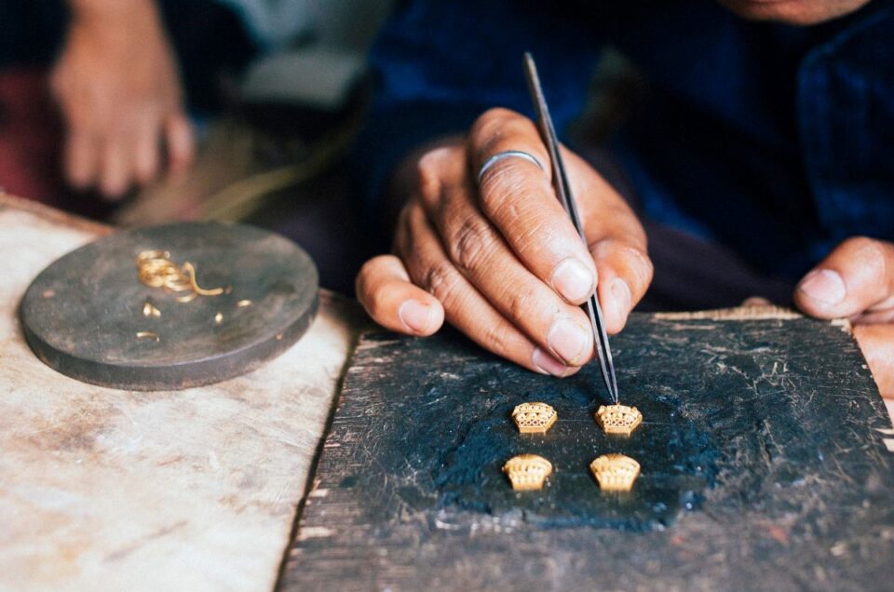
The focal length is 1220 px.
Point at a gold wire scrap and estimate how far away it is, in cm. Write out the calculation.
Location: (170, 275)
Edge pixels: (136, 259), (218, 295)
Apparent size = √((218 - 136)² + (295 - 259)²) = 90 px
Physical size ≈ 3.1 cm
Distance = focal length · physical size / apparent size = 1220 · 3.1 / 90 = 42.0 cm
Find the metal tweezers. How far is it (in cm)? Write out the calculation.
Location: (575, 220)
Edge pixels: (527, 52), (616, 401)
Apparent size = √((616 - 527)² + (401 - 52)²) = 360 px
Physical size ≈ 11.9 cm
Distance = focal length · physical size / apparent size = 1220 · 11.9 / 360 = 40.3 cm
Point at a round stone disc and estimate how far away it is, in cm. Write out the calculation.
Location: (180, 334)
Edge pixels: (23, 326), (317, 287)
Apparent size = √((317 - 23)² + (326 - 287)²) = 297 px
Physical size ≈ 9.8 cm
Distance = focal length · physical size / apparent size = 1220 · 9.8 / 297 = 40.3 cm
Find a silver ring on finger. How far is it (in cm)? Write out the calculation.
Location: (503, 157)
Edge pixels: (478, 171), (535, 156)
Apparent size = √((535 - 478)² + (171 - 156)²) = 59 px
Physical size ≈ 2.0 cm
Distance = focal length · physical size / apparent size = 1220 · 2.0 / 59 = 41.4 cm
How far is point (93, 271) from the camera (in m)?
0.426
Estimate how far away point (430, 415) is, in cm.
37.1
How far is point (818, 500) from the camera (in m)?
0.332
